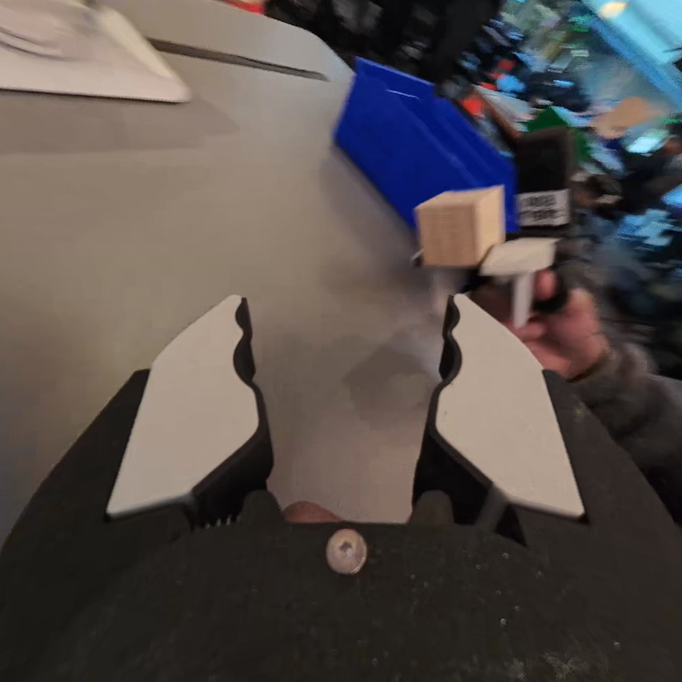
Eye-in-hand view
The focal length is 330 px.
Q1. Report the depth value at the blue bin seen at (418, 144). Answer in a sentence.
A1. From the lens, the blue bin seen at (418, 144) is about 38.9 centimeters away.

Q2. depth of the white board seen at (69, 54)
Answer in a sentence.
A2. The depth of the white board seen at (69, 54) is 28.9 centimeters.

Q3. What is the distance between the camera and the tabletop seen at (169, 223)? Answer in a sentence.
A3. The camera is separated from the tabletop seen at (169, 223) by 26.5 centimeters.

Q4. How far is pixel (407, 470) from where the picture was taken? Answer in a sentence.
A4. The distance between the lens and pixel (407, 470) is 25.7 centimeters.

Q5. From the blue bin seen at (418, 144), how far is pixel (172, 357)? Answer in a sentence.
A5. As the crow flies, the blue bin seen at (418, 144) to pixel (172, 357) is 40.9 centimeters.

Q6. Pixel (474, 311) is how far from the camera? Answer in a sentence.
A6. The estimated depth of pixel (474, 311) from the camera is 11.0 centimeters.

